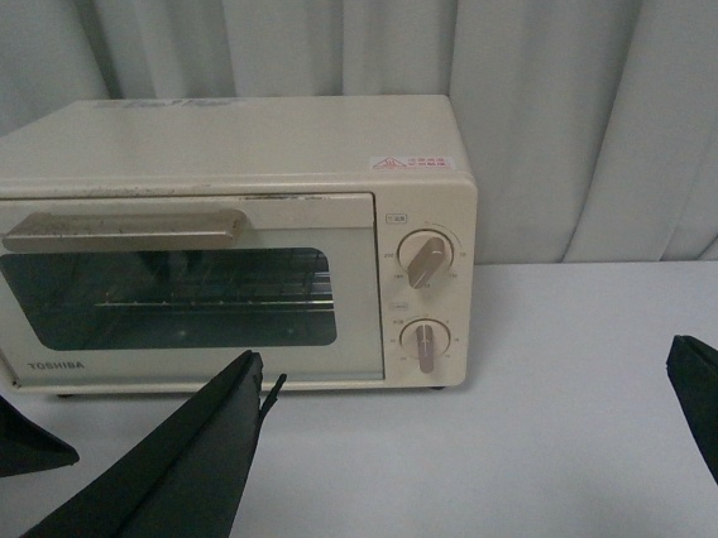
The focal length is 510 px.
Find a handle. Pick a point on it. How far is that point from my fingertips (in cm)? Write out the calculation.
Where the fingertips would meet: at (444, 353), depth ≈ 10.0 cm
Handle: at (43, 234), depth ≈ 29.1 cm
Ahead = object depth - fingertip depth = 29.1 - 10.0 = 19.1 cm
Right of the fingertips ≈ -21.9 cm
Down from the fingertips ≈ -2.6 cm
Total distance = sqrt(ahead^2 + right^2 + down^2) = sqrt(19.1^2 + (-21.9)^2 + (-2.6)^2) = 29.2 cm
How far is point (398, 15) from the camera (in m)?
0.440
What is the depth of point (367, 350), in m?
0.379
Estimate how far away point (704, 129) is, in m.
0.470
